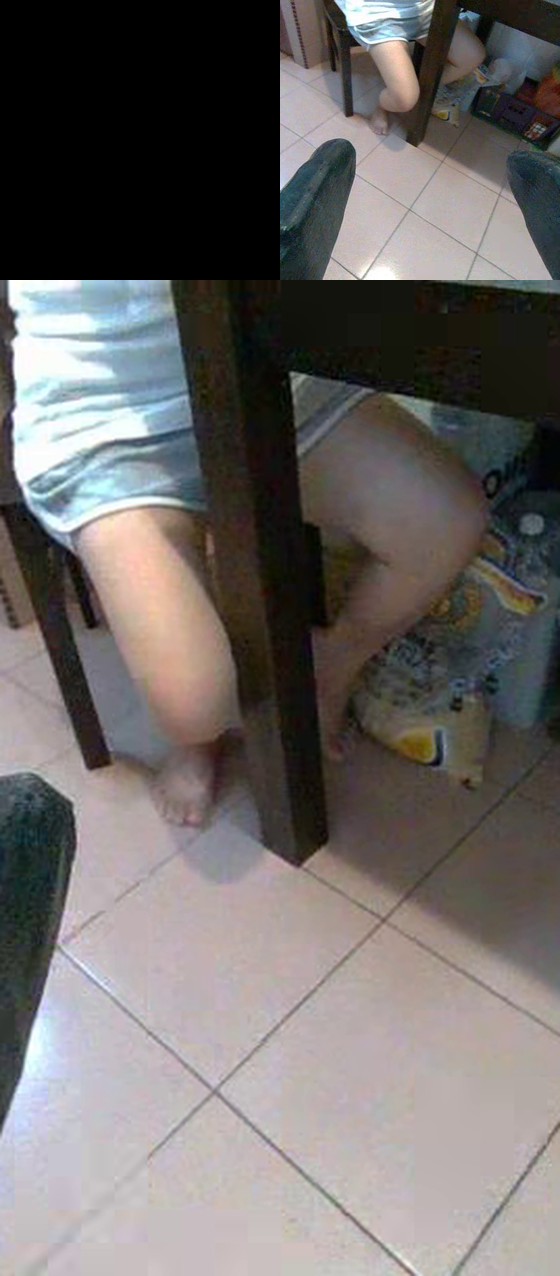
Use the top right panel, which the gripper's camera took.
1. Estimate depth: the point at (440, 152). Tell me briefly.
106.3 cm, roughly.
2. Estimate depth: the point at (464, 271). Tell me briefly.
77.2 cm, roughly.
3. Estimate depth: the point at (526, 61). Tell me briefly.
121.8 cm, roughly.
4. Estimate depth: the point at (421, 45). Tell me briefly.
91.7 cm, roughly.
